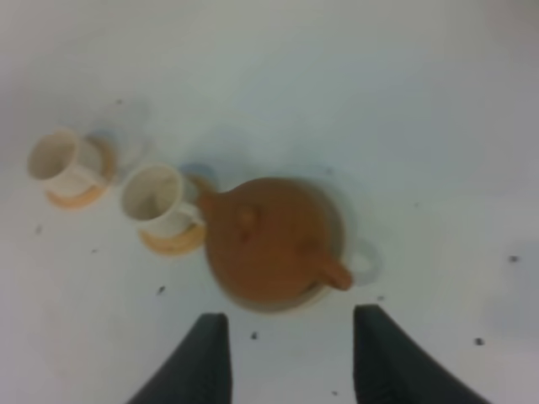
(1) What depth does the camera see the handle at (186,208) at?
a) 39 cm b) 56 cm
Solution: a) 39 cm
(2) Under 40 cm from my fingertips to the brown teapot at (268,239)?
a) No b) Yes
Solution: b) Yes
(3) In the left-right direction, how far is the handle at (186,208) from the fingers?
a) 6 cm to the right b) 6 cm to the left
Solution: b) 6 cm to the left
